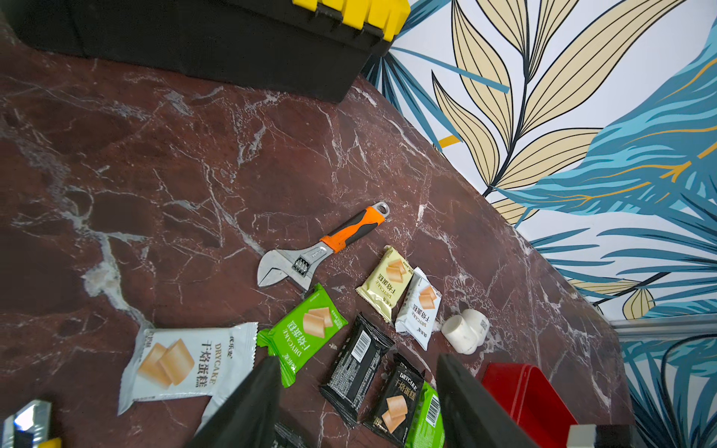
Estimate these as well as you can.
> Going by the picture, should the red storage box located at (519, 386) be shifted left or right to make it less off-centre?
Left
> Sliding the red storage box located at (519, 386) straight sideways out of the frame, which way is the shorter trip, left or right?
Right
